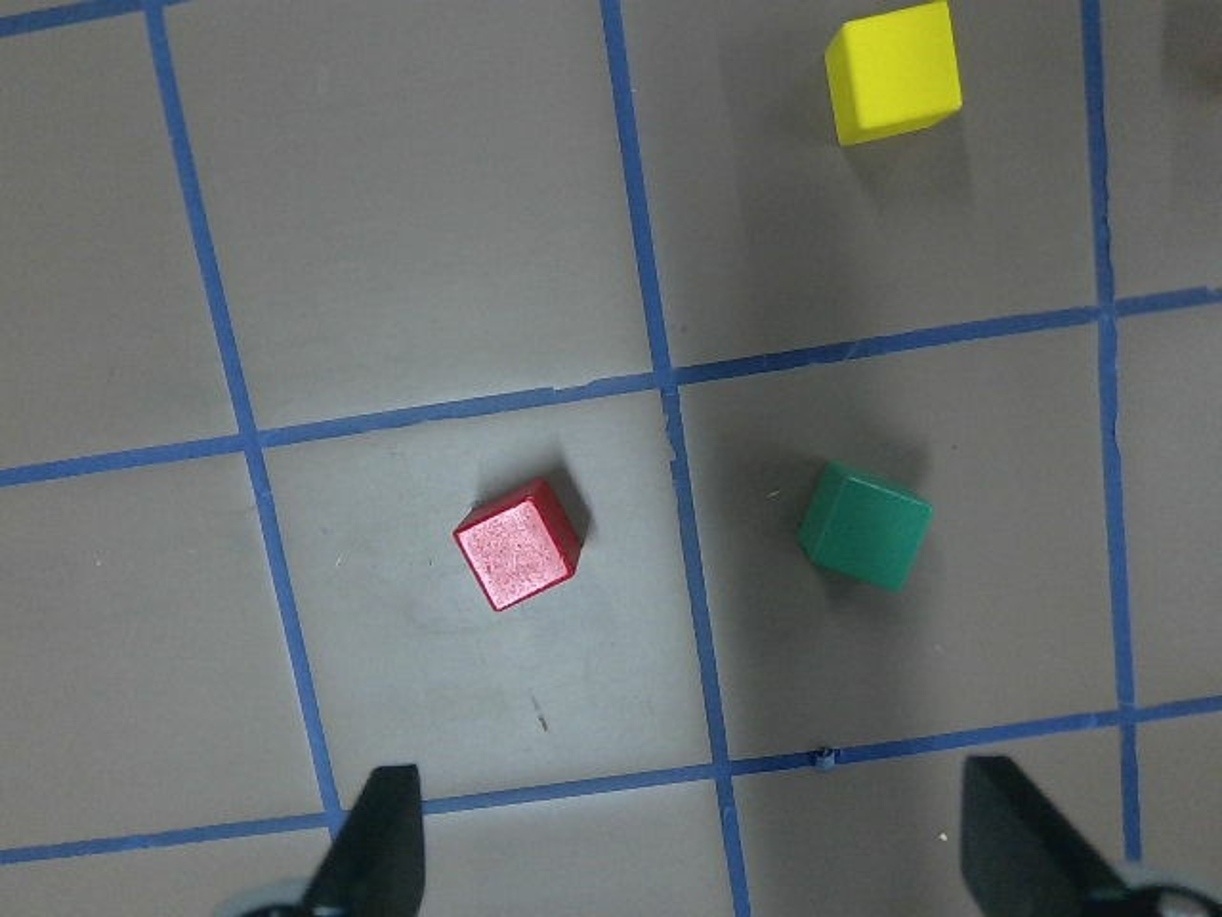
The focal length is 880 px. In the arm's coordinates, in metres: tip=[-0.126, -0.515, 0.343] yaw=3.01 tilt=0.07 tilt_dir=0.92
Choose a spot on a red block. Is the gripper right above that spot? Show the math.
Red block: pixel (520, 543)
Where the gripper would land: (659, 460)
Error right in the picture ≈ -0.073 m
Error up in the picture ≈ -0.036 m
Picture right, in the arm's axes = (cos(yaw), sin(yaw)) = (cos(3.01), sin(3.01)) = (-0.991, 0.131)
Picture up, in the arm's axes = (-sin(yaw), cos(yaw)) = (-0.131, -0.991)
Move = error right * picture right + error up * picture up = -0.073 * (-0.991, 0.131) + (-0.036) * (-0.131, -0.991) = (0.077, 0.026) m
Target = tip + move = (-0.126, -0.515) + (0.077, 0.026) = (-0.049, -0.489) m
Distance to move = sqrt(0.077^2 + 0.026^2) = 0.081 m
Lined up (within 0.02 m)? 0.081 >= 0.02, so no
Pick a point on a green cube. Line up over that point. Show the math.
Green cube: pixel (863, 526)
Where the gripper would land: (659, 460)
Error right in the picture ≈ 0.107 m
Error up in the picture ≈ -0.029 m
Picture right, in the arm's axes = (cos(yaw), sin(yaw)) = (cos(3.01), sin(3.01)) = (-0.991, 0.131)
Picture up, in the arm's axes = (-sin(yaw), cos(yaw)) = (-0.131, -0.991)
Move = error right * picture right + error up * picture up = 0.107 * (-0.991, 0.131) + (-0.029) * (-0.131, -0.991) = (-0.102, 0.043) m
Target = tip + move = (-0.126, -0.515) + (-0.102, 0.043) = (-0.228, -0.472) m
Distance to move = sqrt((-0.102)^2 + 0.043^2) = 0.111 m
Lined up before the move (within 0.02 m)? 0.111 >= 0.02, so no
